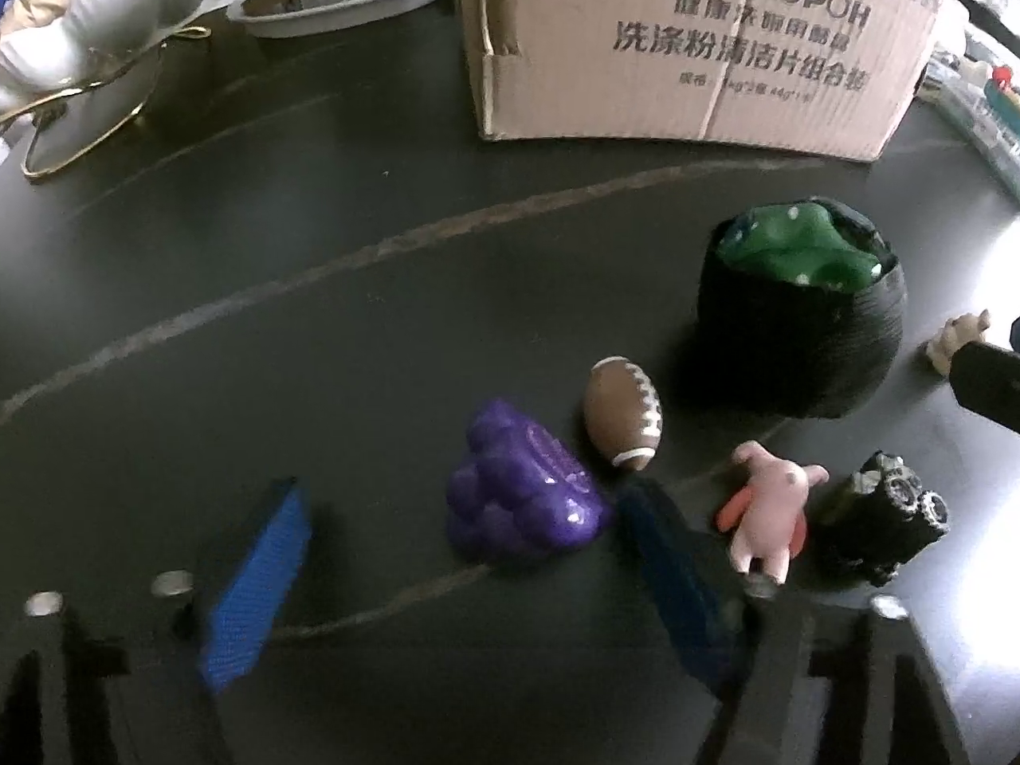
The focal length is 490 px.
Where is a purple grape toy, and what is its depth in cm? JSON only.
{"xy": [519, 498], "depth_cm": 9.0}
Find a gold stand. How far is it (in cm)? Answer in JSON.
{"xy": [113, 8], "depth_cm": 16.2}
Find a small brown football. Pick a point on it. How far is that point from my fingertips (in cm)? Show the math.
Where the fingertips would meet: pixel (463, 482), depth ≈ 13.1 cm
Small brown football: pixel (622, 409), depth ≈ 11.4 cm
Ahead = object depth - fingertip depth = 11.4 - 13.1 = -1.7 cm
Right of the fingertips ≈ 3.9 cm
Down from the fingertips ≈ -2.1 cm
Distance = √(ahead² + right² + down²) = √((-1.7)² + 3.9² + (-2.1)²) = 4.7 cm
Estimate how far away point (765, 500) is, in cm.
10.3
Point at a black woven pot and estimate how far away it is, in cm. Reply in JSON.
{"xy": [802, 325], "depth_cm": 8.9}
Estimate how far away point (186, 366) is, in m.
0.150
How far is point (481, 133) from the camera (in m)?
0.193
